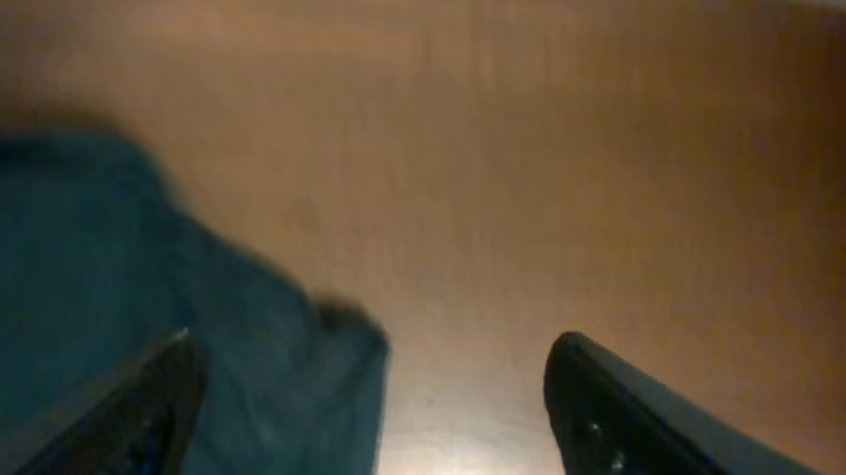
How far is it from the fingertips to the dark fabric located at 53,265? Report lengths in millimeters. 279 mm
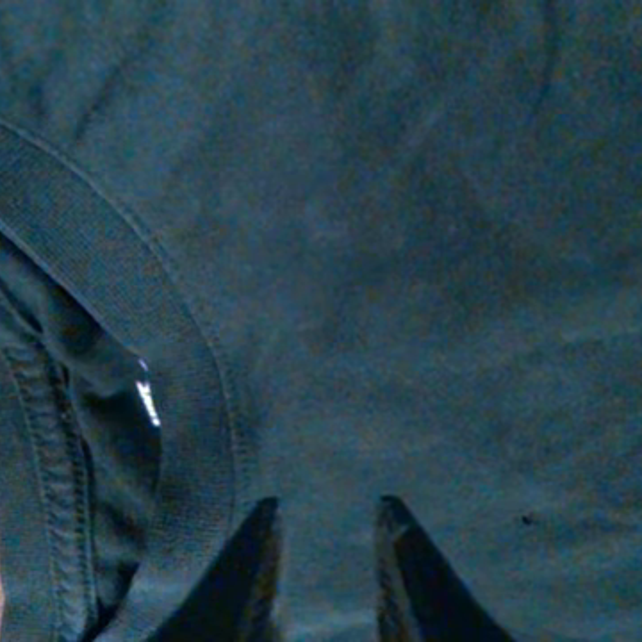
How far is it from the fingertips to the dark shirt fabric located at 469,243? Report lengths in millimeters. 63 mm
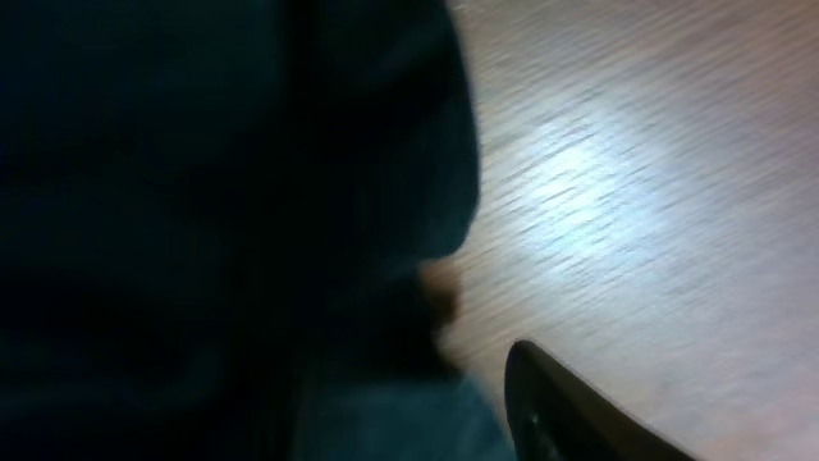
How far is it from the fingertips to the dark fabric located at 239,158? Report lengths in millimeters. 60 mm
